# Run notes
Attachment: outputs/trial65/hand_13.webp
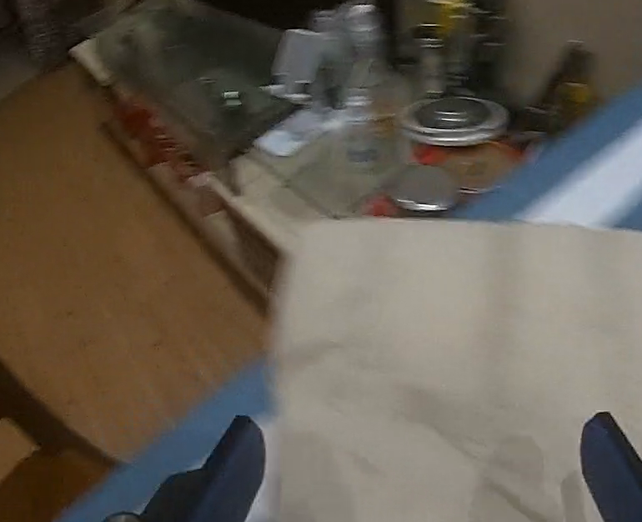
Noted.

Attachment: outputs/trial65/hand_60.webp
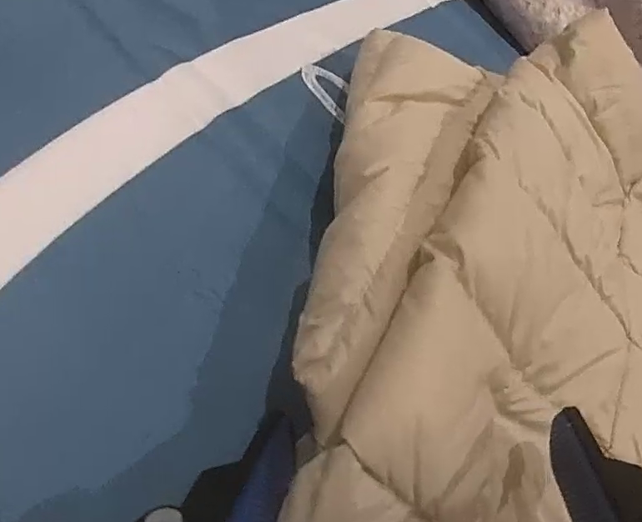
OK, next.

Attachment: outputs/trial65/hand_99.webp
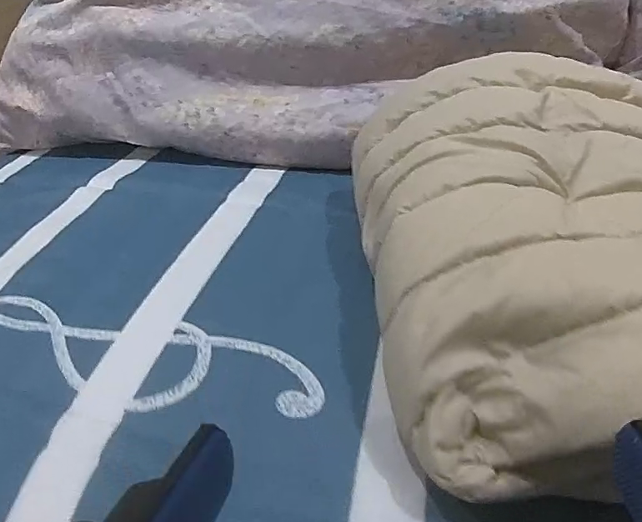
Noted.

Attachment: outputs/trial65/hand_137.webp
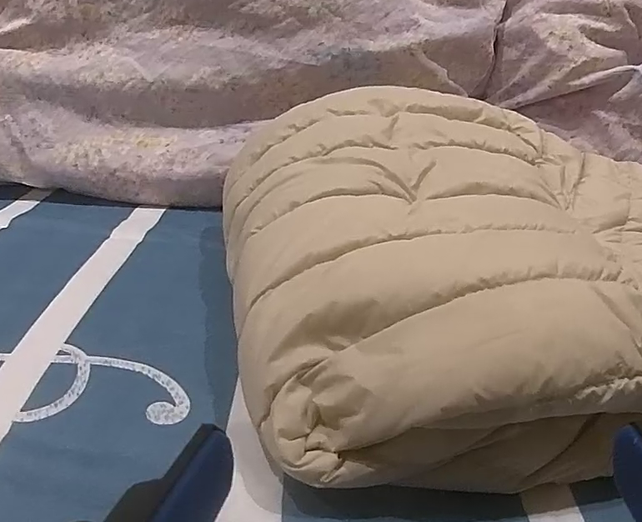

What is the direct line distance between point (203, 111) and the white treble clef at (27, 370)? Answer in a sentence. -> Taking depth into account, point (203, 111) and the white treble clef at (27, 370) are 0.280 meters apart.
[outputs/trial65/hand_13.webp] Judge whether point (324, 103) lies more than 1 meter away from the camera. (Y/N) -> N
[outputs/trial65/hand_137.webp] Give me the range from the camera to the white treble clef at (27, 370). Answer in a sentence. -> From the look of it, the white treble clef at (27, 370) is 0.234 meters from the camera.
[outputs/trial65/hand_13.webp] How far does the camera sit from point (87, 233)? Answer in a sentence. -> From where the picture was taken, point (87, 233) is about 1.602 meters away.
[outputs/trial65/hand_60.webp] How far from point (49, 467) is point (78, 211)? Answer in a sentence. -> The distance separating point (78, 211) and point (49, 467) is roughly 0.071 meters.
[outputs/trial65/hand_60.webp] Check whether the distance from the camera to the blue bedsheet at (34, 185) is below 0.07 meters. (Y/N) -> N
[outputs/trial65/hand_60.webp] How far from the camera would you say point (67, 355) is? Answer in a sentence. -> Point (67, 355) has a depth from the camera of 0.121 meters.
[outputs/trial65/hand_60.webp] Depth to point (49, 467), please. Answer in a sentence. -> Point (49, 467) is at a depth of 0.106 meters.
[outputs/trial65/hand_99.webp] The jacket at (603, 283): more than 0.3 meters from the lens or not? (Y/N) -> N
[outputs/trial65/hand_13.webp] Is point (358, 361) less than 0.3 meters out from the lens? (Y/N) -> Y
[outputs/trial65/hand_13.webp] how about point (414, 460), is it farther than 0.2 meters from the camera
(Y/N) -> N
